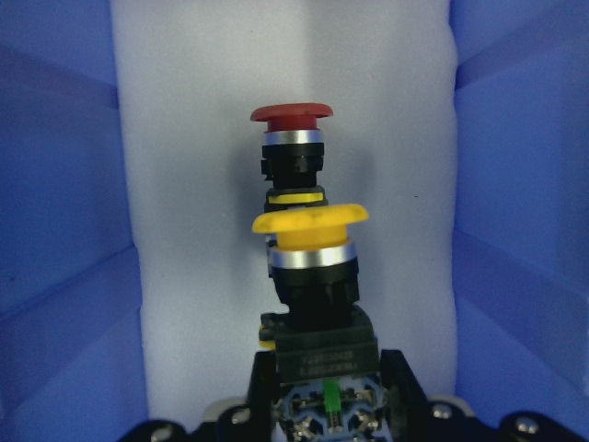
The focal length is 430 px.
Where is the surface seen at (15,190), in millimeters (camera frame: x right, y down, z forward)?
(-98, -10, 146)

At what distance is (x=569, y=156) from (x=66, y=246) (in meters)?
0.192

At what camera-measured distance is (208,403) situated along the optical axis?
25.0 centimetres

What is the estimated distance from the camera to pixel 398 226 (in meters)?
0.235

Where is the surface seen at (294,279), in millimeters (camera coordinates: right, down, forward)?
(-2, 21, 143)

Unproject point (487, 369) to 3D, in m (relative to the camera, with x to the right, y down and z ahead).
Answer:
(0.091, 0.074, 0.207)

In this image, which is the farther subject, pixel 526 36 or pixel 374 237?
pixel 374 237

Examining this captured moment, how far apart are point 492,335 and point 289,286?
11.4cm

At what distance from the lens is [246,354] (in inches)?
9.71

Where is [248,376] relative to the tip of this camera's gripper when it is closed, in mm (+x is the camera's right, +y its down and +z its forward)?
(-41, 32, 88)

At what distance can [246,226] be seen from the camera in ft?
0.779

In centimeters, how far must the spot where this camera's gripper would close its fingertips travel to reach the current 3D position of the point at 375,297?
8.9

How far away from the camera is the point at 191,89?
8.97 inches

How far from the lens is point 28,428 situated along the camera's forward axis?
0.146 meters

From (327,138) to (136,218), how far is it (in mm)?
114

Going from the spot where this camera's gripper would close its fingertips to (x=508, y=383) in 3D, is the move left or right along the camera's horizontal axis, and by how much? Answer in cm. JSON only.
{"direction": "right", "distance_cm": 8.2}

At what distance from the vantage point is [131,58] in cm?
22.6

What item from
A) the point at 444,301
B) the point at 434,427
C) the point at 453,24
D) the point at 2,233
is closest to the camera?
the point at 434,427

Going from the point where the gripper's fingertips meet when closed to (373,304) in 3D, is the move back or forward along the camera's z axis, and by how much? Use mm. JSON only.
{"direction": "forward", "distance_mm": 82}

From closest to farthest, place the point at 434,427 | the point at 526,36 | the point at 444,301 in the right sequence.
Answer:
the point at 434,427 < the point at 526,36 < the point at 444,301

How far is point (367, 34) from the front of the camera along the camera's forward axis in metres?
0.222

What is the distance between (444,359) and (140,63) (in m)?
0.235

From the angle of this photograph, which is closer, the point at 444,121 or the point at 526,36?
the point at 526,36

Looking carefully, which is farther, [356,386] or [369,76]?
[369,76]

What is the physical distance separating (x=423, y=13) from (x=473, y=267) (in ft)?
0.437

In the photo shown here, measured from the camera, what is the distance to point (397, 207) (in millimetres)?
234

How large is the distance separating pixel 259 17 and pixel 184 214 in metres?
0.112
